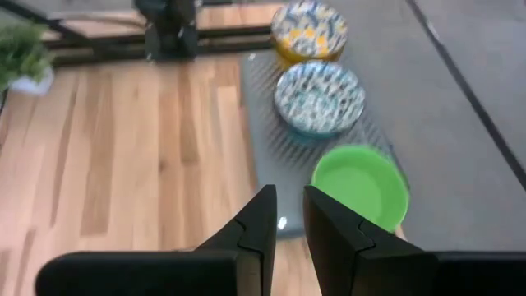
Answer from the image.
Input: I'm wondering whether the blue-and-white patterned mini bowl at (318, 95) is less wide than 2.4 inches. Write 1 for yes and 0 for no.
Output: 0
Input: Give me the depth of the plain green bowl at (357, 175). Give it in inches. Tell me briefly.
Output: Estimated at 15.3 inches.
